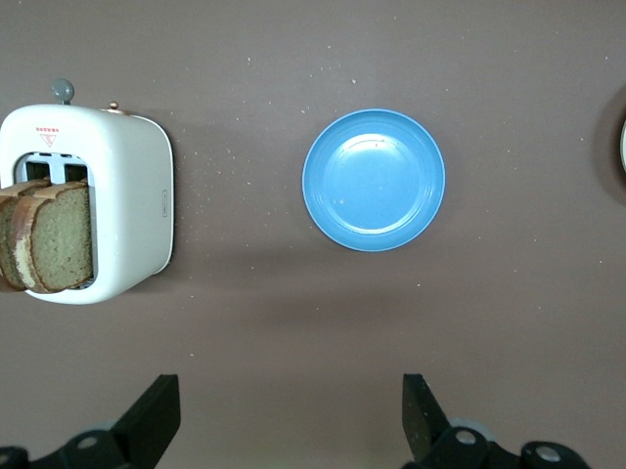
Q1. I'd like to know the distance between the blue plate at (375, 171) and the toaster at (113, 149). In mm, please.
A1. Measured in 3D, the distance from the blue plate at (375, 171) to the toaster at (113, 149) is 332 millimeters.

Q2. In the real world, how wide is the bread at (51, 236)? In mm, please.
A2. The true width of the bread at (51, 236) is 81 millimeters.

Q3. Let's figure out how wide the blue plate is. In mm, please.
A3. Side to side, the width of the blue plate is about 198 millimeters.

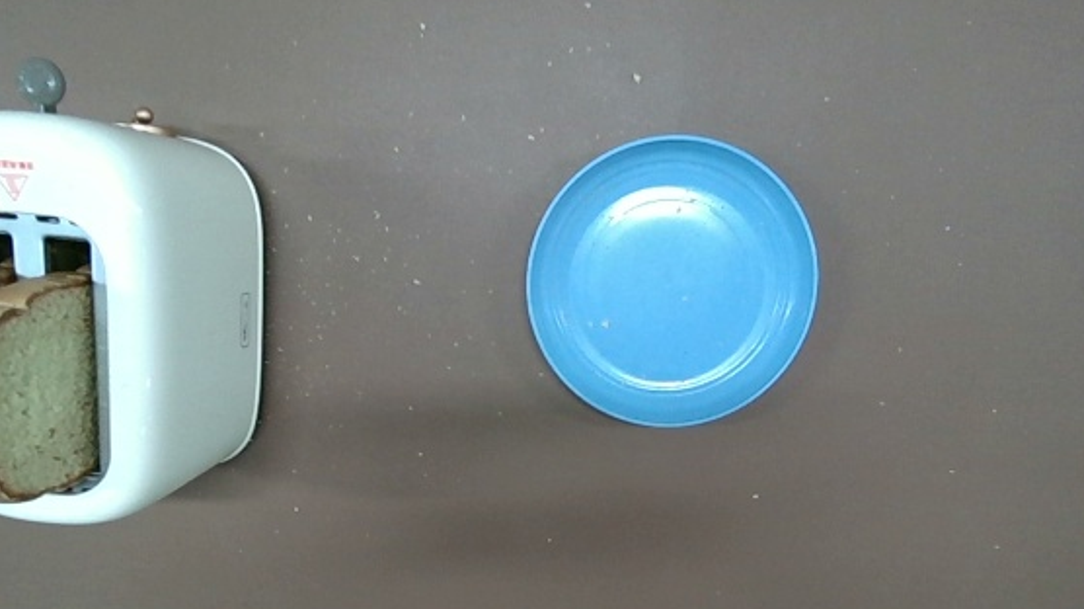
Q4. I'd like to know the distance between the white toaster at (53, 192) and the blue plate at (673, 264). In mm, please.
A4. Measured in 3D, the distance from the white toaster at (53, 192) to the blue plate at (673, 264) is 374 millimeters.

